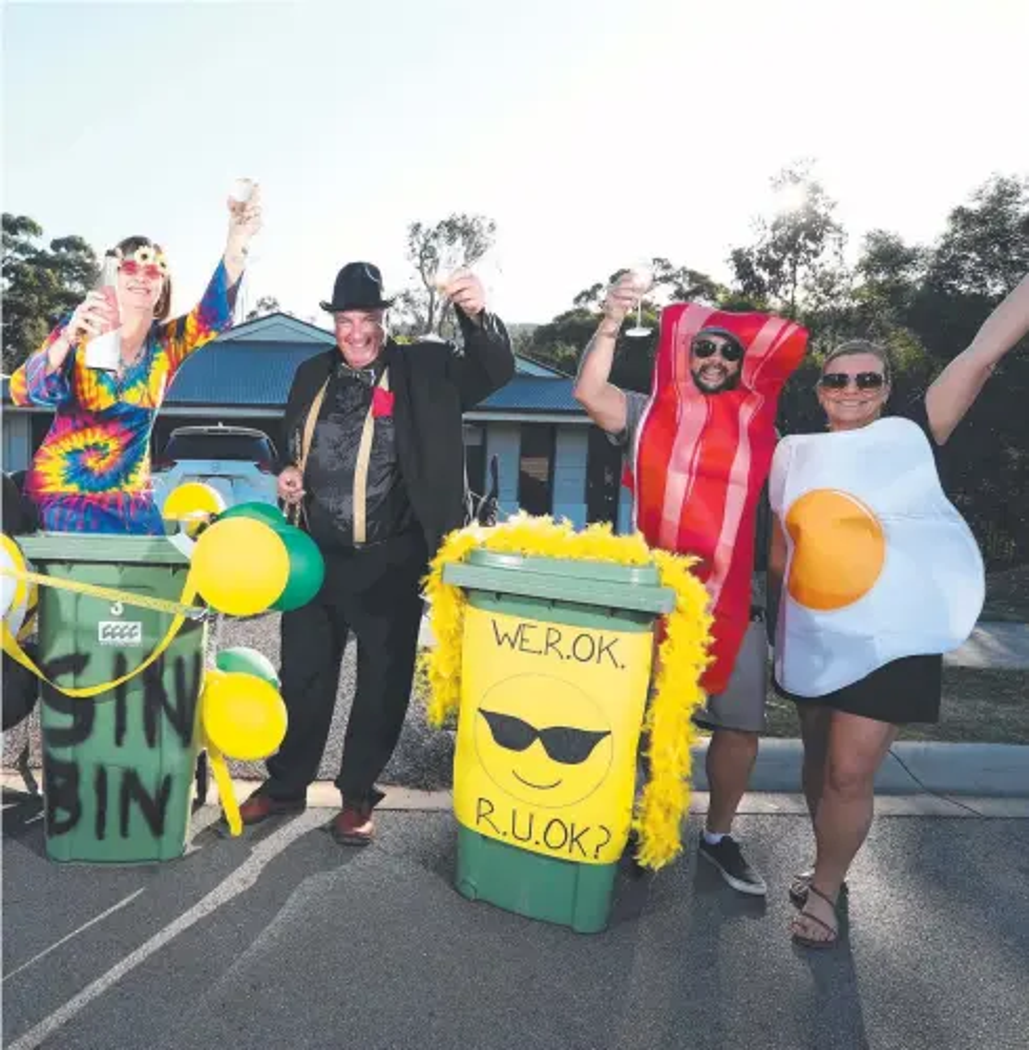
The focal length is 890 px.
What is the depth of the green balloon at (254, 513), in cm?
275.8
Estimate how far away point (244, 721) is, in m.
2.79
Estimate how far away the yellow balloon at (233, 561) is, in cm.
259.4
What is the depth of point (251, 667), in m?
2.92
